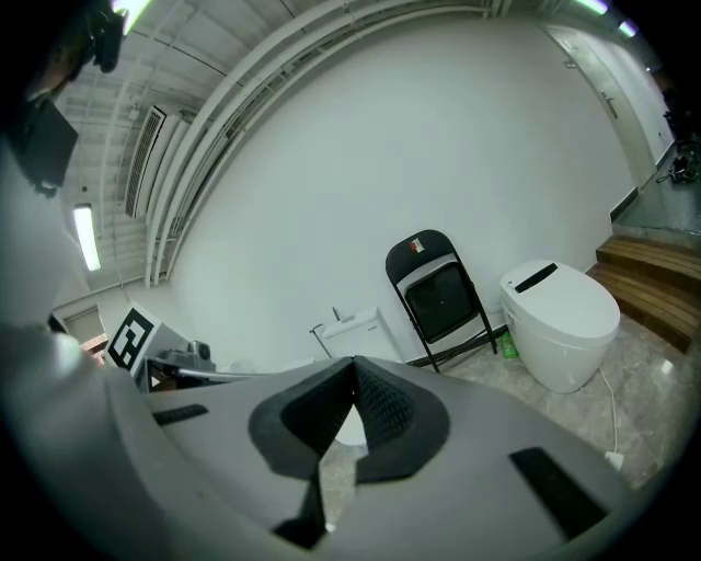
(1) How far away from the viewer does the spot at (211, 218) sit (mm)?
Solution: Roughly 1448 mm.
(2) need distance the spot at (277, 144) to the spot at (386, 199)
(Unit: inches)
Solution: Roughly 40.9 in.
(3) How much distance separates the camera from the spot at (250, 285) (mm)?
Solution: Roughly 1501 mm.
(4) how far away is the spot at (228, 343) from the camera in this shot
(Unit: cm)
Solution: Roughly 192.6 cm.
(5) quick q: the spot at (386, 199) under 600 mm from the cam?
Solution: Nope.
